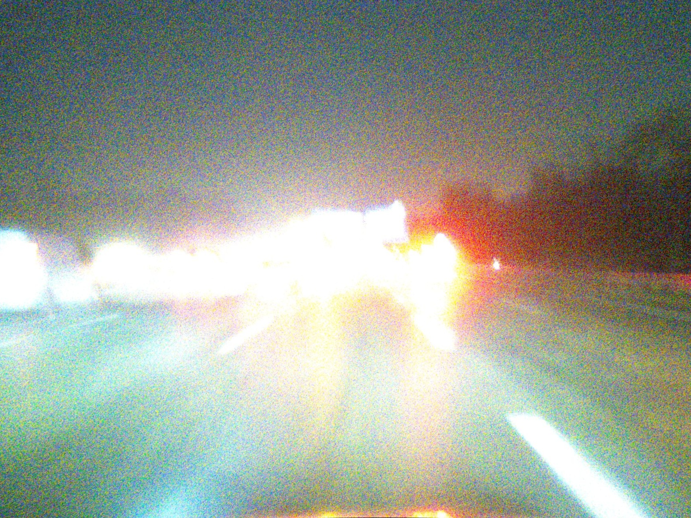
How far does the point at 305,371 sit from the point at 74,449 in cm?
401

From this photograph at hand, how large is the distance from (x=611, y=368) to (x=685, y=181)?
3825 centimetres

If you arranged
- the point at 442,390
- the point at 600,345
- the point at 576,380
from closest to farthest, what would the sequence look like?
1. the point at 442,390
2. the point at 576,380
3. the point at 600,345

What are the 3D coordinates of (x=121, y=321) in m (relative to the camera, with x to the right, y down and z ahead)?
(-5.19, 1.37, 16.42)

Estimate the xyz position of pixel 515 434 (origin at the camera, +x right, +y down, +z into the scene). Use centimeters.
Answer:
(148, 146, 602)

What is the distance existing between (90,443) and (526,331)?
996 centimetres

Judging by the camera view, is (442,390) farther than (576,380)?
No

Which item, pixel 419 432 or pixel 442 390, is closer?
pixel 419 432

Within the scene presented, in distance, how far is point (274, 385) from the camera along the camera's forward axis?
8.31m

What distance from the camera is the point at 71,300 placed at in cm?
1814

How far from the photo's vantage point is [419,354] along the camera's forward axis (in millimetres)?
10933

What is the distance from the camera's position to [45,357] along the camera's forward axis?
10393 millimetres

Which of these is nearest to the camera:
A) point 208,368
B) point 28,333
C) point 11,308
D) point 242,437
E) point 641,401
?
point 242,437

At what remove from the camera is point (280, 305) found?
21.2 metres

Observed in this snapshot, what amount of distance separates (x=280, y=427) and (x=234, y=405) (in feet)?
3.15

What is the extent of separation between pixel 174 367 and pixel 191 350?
1827 mm

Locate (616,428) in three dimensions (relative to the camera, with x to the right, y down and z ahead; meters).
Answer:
(2.45, 1.46, 6.18)

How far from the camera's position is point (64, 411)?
7.06 meters

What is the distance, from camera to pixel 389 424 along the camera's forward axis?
6481mm

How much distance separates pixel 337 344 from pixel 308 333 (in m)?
1.85

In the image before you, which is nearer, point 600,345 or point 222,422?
point 222,422

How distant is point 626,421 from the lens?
6.66 m

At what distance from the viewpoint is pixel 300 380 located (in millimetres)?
8904
